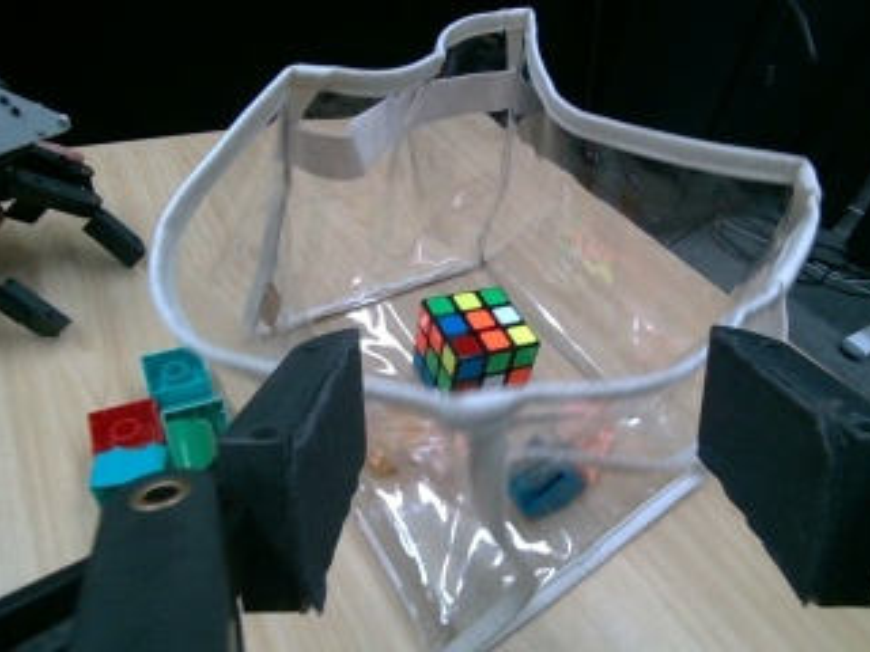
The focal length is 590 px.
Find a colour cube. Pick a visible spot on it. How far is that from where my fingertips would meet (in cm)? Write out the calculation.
Where the fingertips would meet: pixel (530, 360), depth ~ 11.2 cm
Colour cube: pixel (477, 343), depth ~ 34.3 cm
Ahead = object depth - fingertip depth = 34.3 - 11.2 = 23.1 cm
Right of the fingertips ~ -1.2 cm
Down from the fingertips ~ 0.4 cm
Straight-line distance = sqrt(ahead**2 + right**2 + down**2) = sqrt(23.1**2 + (-1.2)**2 + 0.4**2) = 23.1 cm
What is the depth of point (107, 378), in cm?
35.3
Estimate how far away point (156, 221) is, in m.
0.469
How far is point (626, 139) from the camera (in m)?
0.250
